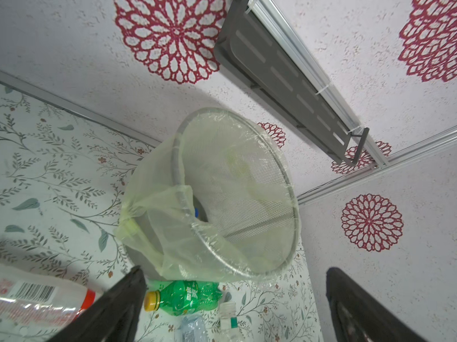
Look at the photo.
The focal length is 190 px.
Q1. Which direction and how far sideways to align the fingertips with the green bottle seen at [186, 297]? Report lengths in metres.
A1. Left 0.107 m

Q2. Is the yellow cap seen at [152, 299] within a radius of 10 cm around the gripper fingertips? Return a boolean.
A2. False

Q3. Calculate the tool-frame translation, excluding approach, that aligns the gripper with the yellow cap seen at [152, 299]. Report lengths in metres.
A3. Left 0.162 m / down 0.271 m

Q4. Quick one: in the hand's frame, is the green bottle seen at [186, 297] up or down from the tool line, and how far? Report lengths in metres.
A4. Down 0.294 m

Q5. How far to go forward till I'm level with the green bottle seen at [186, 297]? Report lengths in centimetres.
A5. Approximately 16.8 cm

